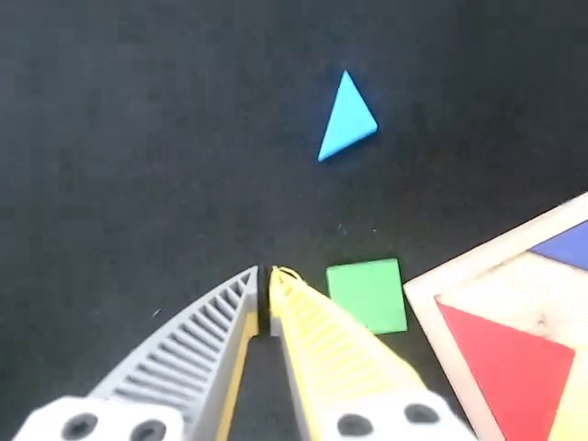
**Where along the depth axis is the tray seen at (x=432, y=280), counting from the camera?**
Looks like 209mm.

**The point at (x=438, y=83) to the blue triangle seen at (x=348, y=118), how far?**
Close to 50mm.

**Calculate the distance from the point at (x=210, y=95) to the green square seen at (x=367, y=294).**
approx 132mm

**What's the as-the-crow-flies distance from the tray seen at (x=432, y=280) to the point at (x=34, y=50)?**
They're about 247mm apart.

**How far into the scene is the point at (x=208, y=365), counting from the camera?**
Somewhere near 88mm.

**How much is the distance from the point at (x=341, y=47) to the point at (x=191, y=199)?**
It's about 113mm.

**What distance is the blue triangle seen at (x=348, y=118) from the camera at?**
Somewhere near 218mm.

